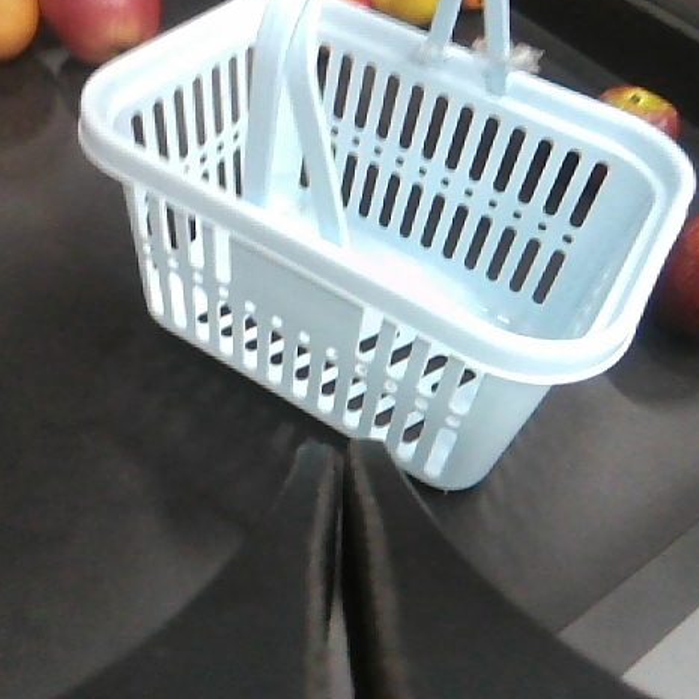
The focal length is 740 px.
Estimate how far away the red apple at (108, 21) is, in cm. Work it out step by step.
True span ≈ 8.6 cm
Endpoints: (47, 21), (158, 21)
Apparent span = 158 − 47 = 111 px
Distance = focal length × true span ÷ apparent span = 740 × 8.6 ÷ 111 = 57.3 cm
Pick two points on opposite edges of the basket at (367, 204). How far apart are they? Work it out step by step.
True span ≈ 23.0 cm
Endpoints: (217, 357), (507, 62)
Apparent span = √((507 − 217)² + (357 − 62)²) = 414 px
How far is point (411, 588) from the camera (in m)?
0.08
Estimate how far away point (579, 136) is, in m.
0.41
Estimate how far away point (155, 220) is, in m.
0.36
